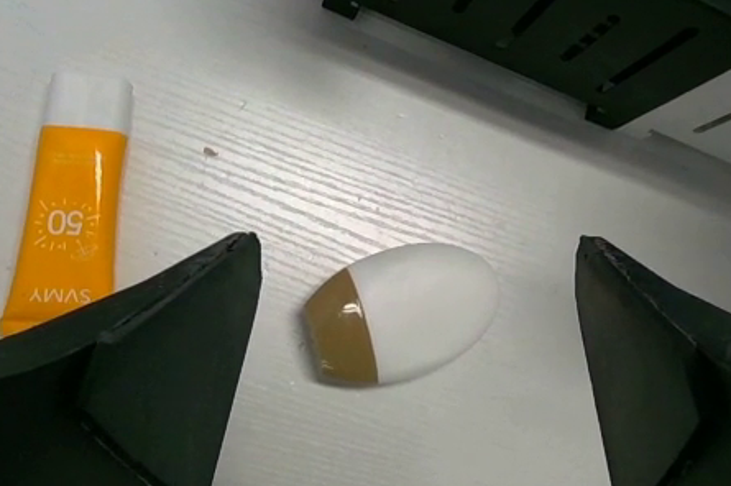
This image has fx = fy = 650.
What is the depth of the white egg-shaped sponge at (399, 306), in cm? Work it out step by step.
Physical size ≈ 6.2 cm
Edge pixels: (381, 251), (422, 374)
Size in pixels = √((422 − 381)² + (374 − 251)²) = 130 px
Distance from the camera = focal length × physical size ÷ size in pixels = 650 × 6.2 ÷ 130 = 31.0 cm
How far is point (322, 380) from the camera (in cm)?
30.8
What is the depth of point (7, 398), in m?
0.064
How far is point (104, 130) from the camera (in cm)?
28.8
